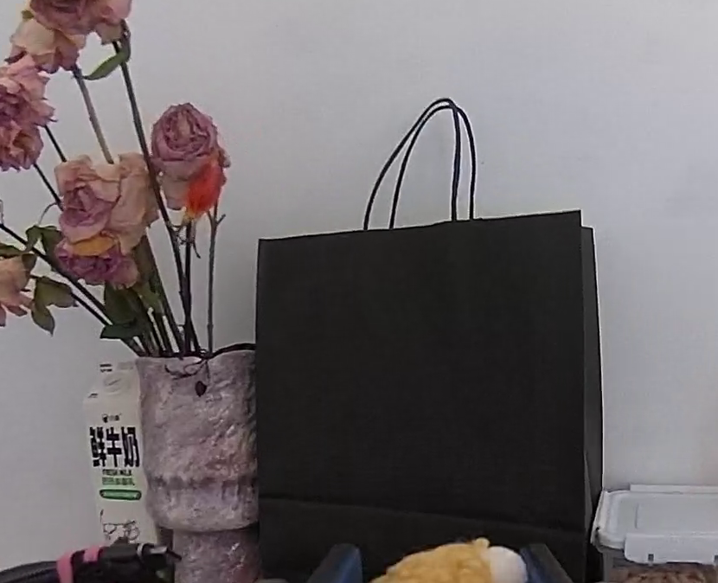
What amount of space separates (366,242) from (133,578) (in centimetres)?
31.9

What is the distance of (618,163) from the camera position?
1.555 ft

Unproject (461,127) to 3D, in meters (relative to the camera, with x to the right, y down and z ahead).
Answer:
(0.083, -0.140, 0.529)

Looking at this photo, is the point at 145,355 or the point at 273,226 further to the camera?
the point at 273,226

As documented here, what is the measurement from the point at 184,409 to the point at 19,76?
0.980 feet

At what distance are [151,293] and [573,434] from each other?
33.3cm

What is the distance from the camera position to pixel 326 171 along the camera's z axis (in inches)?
23.20

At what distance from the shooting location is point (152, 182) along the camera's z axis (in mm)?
456

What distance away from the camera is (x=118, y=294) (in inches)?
21.50

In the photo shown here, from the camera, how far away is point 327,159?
1.934 ft

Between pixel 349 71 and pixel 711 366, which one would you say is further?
pixel 349 71

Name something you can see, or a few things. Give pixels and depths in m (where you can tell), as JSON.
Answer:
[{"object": "lidded food box", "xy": [679, 525], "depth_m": 0.356}, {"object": "cable", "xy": [92, 574]}]

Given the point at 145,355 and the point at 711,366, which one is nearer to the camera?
the point at 711,366

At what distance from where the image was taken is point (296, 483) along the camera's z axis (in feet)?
1.542

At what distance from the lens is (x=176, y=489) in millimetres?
505

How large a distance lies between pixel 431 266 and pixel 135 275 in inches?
8.85

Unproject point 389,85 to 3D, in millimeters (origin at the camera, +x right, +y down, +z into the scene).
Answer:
(24, -188, 564)

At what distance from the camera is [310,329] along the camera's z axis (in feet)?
1.550
